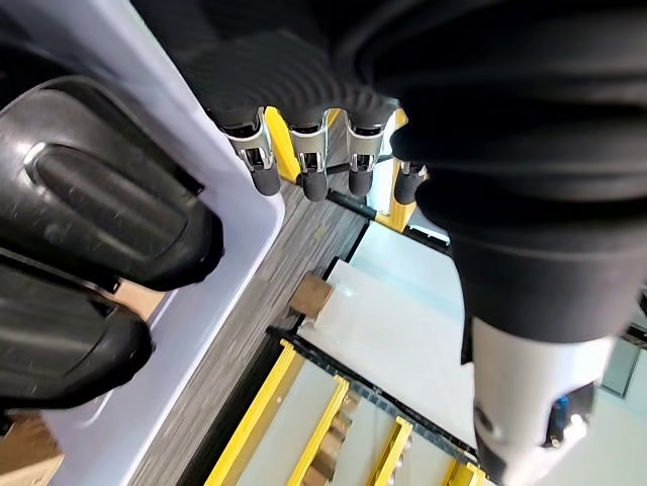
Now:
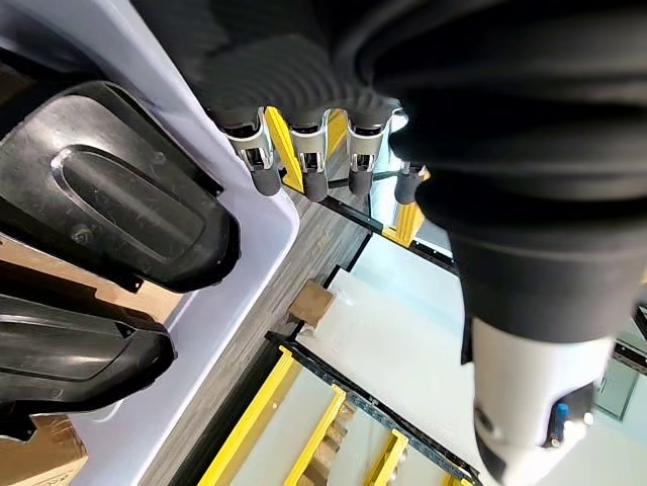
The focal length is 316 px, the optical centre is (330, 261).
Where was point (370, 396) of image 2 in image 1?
[373, 385]
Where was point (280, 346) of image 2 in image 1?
[281, 340]
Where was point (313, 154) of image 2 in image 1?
on the gripper
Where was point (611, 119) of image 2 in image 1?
on the gripper
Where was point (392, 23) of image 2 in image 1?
on the gripper
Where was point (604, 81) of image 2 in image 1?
on the gripper
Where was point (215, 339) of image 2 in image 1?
[199, 332]
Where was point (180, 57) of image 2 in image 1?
on the gripper
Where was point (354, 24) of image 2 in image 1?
on the gripper
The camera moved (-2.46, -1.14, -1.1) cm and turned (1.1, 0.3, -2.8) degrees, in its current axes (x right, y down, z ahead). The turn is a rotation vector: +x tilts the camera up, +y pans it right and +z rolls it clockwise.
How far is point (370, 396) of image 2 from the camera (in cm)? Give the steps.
Same point in image 1: (373, 385)
Lens distortion: small
Without the rotation = (373, 385) rotated by (-1.1, -0.3, 2.8) degrees = (365, 394)
Parallax in x = 365 - 370 = -5 px, too small to triangulate
Estimated depth ≈ 184.7 cm
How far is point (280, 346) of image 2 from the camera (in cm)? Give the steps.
Same point in image 1: (281, 340)
Lens distortion: small
Without the rotation = (281, 340) rotated by (-1.1, -0.3, 2.8) degrees = (275, 344)
Parallax in x = 275 - 280 = -5 px, too small to triangulate
Estimated depth ≈ 174.0 cm
